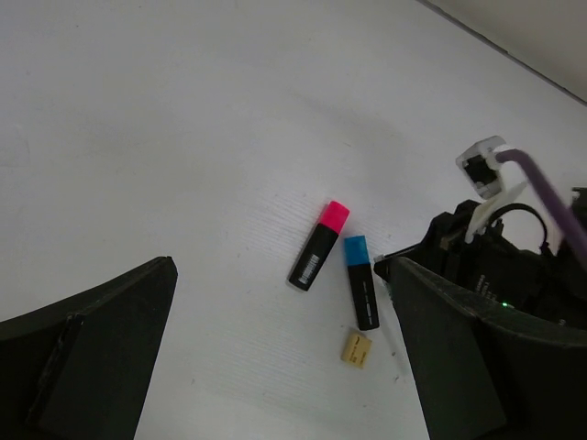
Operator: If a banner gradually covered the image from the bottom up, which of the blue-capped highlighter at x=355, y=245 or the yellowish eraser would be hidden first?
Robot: the yellowish eraser
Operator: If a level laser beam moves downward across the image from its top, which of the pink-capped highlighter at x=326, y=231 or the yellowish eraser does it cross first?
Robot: the pink-capped highlighter
